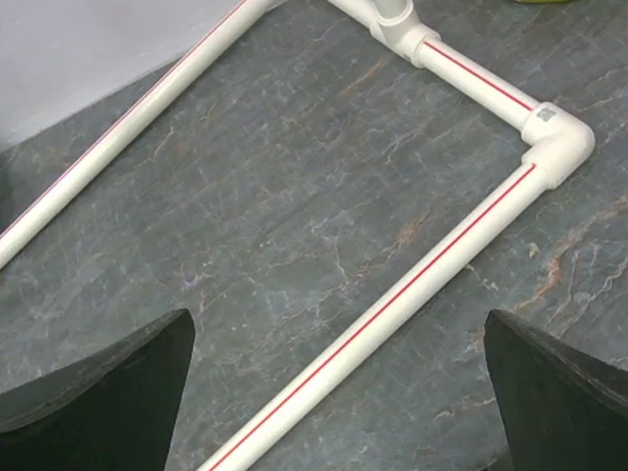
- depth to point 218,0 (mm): 617
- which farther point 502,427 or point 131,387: point 502,427
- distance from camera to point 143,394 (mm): 117
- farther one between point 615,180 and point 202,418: point 202,418
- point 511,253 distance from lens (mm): 370
